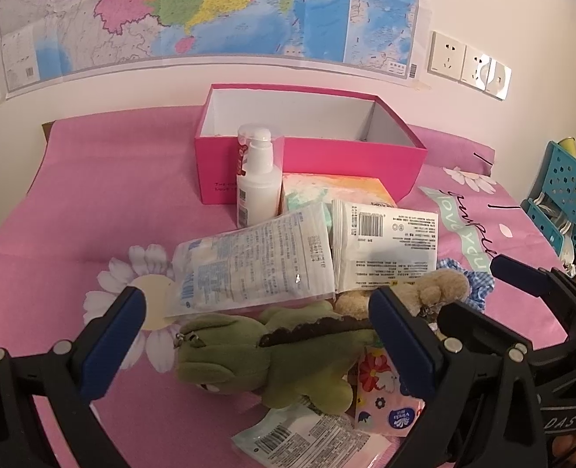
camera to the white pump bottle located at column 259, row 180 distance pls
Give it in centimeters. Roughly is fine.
24 cm
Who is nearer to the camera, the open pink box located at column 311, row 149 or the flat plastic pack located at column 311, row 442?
the flat plastic pack
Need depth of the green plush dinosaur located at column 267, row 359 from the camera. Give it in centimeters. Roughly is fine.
15 cm
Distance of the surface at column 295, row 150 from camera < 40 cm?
yes
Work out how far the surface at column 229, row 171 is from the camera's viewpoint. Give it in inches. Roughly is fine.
11 in
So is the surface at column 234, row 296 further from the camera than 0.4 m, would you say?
no
